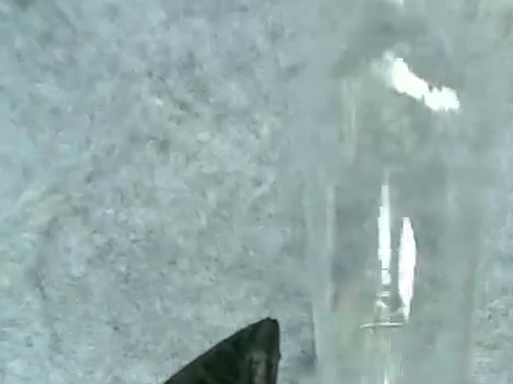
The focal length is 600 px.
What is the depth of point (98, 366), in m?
0.196
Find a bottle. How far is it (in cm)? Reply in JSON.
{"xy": [395, 142], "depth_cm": 15.6}
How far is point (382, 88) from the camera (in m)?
0.150
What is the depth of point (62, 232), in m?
0.174
